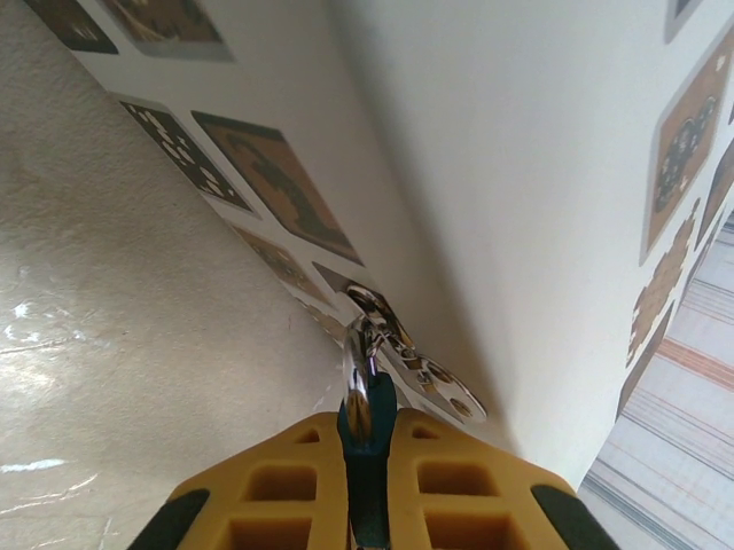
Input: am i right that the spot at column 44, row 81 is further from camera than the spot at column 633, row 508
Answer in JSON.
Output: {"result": false}
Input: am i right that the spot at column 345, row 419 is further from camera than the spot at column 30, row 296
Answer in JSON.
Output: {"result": false}
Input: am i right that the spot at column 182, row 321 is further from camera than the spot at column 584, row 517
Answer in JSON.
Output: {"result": true}
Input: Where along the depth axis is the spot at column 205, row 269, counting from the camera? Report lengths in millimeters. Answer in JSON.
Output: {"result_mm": 135}
